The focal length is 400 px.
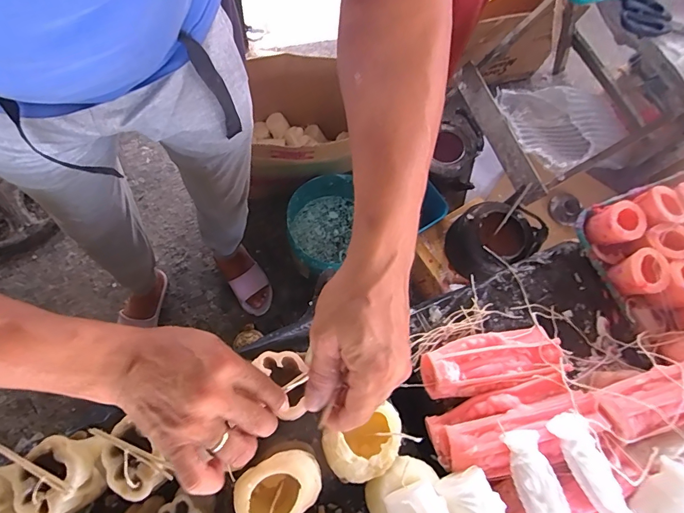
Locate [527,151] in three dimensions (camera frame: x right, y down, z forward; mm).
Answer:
(508, -291, 1150)

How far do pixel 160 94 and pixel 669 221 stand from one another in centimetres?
63.5

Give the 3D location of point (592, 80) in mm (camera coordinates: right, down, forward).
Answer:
(807, -573, 1368)

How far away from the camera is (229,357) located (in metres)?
0.299

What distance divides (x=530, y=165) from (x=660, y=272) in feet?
2.307

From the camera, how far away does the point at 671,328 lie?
50.5cm

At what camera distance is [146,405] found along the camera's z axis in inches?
11.29

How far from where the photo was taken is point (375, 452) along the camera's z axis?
39.9cm

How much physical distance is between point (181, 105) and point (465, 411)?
0.496m

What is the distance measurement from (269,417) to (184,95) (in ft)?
1.259

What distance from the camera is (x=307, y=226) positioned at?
109.1 centimetres

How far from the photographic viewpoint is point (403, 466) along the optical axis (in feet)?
1.279

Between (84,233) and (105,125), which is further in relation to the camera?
(84,233)

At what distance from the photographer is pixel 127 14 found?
0.270 m

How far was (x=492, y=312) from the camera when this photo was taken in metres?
0.517

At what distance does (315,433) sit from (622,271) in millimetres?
420

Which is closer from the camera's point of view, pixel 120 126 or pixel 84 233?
pixel 120 126

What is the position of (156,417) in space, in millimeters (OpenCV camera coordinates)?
(-138, 119, 284)

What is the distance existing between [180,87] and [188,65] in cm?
2.9

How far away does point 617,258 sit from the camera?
0.558 metres

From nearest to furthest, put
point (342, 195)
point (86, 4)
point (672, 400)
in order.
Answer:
point (86, 4), point (672, 400), point (342, 195)

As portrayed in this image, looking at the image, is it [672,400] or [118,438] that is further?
[672,400]

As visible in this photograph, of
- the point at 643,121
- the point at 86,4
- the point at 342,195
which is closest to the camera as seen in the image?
the point at 86,4
